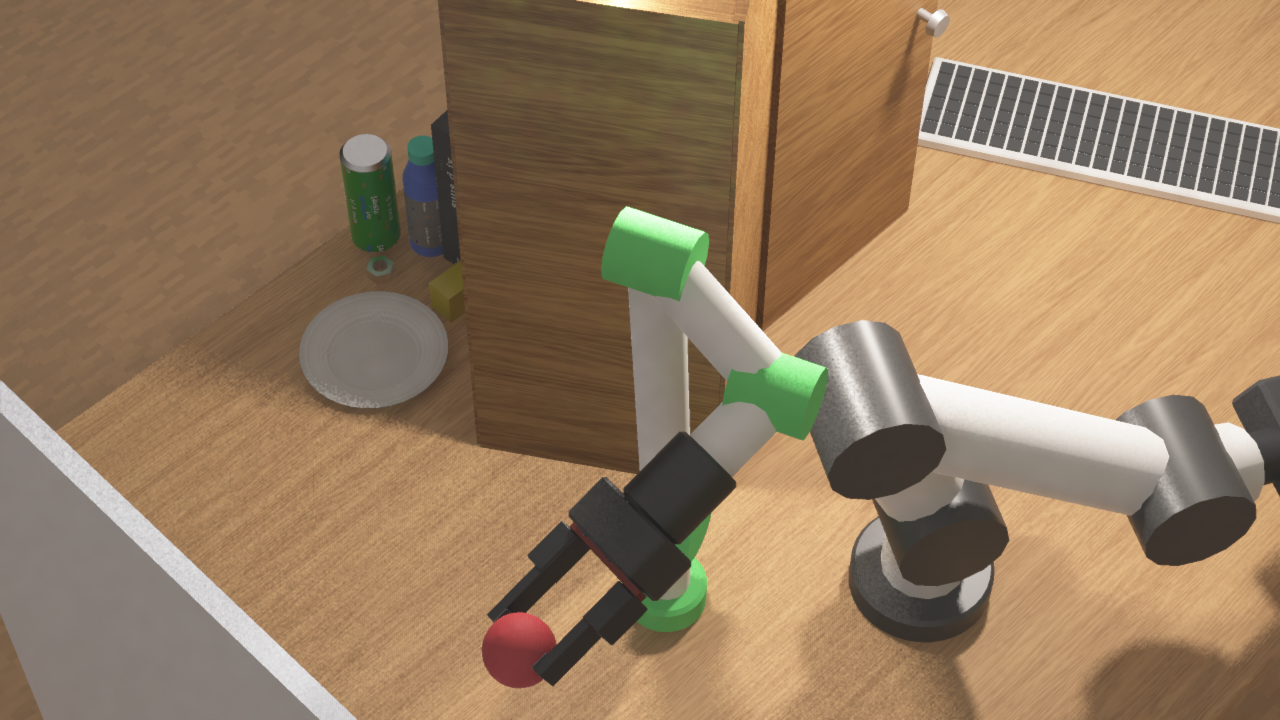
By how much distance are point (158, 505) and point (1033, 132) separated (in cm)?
102.5

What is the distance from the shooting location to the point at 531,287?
6.805 ft

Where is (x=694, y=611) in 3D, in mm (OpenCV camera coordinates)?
(51, 234, 2146)

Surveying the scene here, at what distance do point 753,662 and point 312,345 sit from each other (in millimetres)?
571

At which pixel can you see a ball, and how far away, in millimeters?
[516,649], 1706 millimeters

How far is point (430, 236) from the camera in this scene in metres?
2.416

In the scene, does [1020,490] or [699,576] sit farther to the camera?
[699,576]

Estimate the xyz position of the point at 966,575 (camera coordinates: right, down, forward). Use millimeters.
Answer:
(296, 196, 2091)

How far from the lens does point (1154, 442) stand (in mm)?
1992

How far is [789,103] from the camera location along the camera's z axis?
6.988 ft

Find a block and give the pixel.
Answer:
(448, 293)

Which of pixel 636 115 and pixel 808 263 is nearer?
pixel 636 115

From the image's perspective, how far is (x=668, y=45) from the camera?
1.802 m

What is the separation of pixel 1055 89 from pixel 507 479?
79.3 centimetres

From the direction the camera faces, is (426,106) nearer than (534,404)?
No

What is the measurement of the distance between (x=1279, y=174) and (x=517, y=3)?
1055 millimetres

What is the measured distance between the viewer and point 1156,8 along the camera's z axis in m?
2.680

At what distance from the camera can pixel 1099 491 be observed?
1976 millimetres

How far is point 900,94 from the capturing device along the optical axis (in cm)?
230.0
